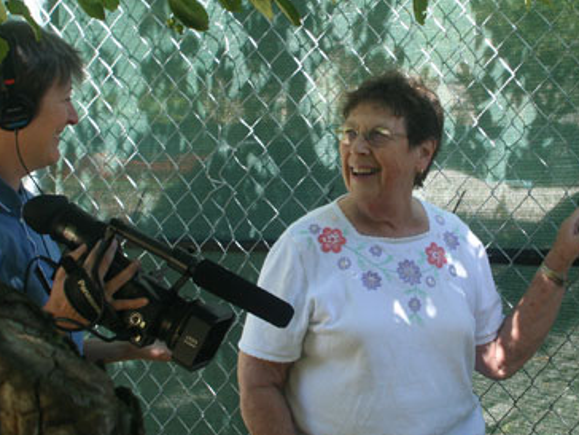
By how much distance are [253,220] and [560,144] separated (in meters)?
1.13

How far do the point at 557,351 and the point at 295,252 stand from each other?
0.94 meters

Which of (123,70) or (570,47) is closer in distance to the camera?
(570,47)

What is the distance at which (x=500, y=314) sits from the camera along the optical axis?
2.76 meters

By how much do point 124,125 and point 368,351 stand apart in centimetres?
177

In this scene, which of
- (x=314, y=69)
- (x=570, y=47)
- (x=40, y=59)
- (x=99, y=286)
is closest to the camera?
(x=99, y=286)

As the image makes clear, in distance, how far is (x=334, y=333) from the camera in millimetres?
2486

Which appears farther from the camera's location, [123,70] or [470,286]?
[123,70]

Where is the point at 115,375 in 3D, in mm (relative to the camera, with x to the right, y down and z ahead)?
(-648, 589, 4030)

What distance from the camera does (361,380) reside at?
248cm

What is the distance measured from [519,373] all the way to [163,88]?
64.7 inches

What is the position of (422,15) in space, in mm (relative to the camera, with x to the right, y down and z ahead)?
(347, -530, 2686)

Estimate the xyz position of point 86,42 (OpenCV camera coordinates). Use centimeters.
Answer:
(-76, -66, 398)

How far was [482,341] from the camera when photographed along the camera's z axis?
2762 millimetres

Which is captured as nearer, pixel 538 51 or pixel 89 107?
pixel 538 51

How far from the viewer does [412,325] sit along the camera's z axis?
2.51m

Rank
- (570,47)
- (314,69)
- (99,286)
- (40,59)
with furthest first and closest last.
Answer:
1. (314,69)
2. (570,47)
3. (40,59)
4. (99,286)

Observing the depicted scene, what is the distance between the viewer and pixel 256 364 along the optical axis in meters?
2.55

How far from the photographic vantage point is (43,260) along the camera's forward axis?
2224mm

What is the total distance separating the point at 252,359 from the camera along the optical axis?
255 centimetres

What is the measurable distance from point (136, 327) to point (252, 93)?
6.28ft

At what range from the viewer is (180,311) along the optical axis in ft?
5.98

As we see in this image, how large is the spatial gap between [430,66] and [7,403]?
2.26 m
